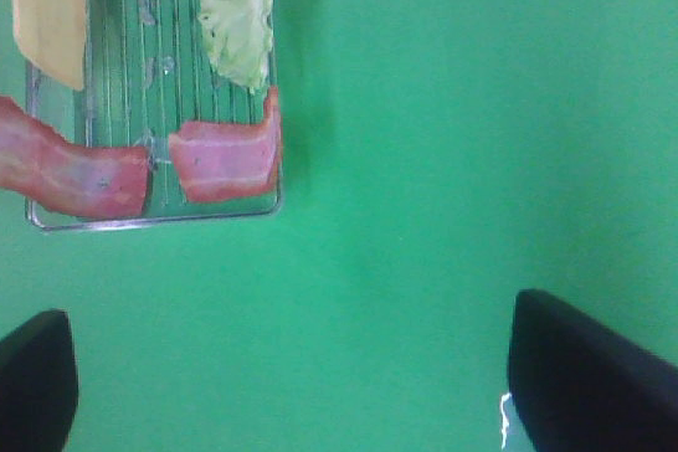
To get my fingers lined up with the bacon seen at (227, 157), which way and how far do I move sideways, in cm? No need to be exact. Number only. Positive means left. 3
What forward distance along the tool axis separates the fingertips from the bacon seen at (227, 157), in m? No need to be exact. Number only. 0.25
